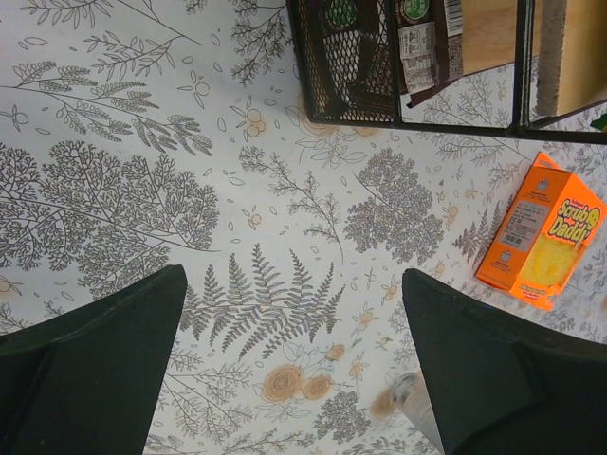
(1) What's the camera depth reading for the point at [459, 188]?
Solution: 354 mm
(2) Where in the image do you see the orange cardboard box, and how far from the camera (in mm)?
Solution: [542, 232], 367 mm
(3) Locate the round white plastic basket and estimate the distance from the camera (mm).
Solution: I can't spot any round white plastic basket.
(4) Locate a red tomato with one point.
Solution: I don't see a red tomato.
